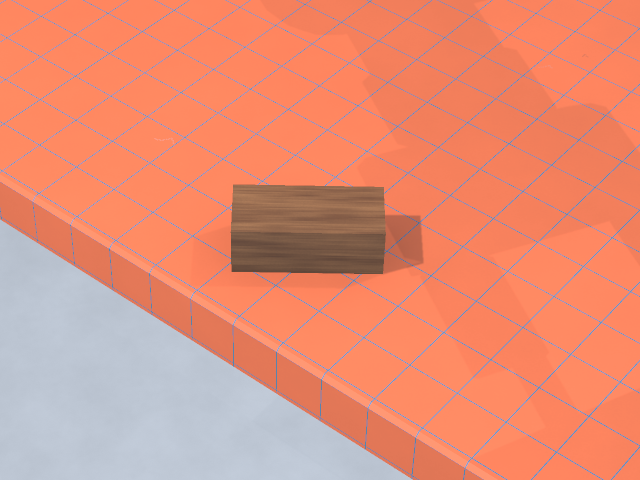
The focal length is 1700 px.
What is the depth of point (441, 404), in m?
0.681
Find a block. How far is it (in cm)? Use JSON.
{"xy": [308, 229], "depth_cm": 71.9}
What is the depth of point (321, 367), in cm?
69.4
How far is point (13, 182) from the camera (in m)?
0.771
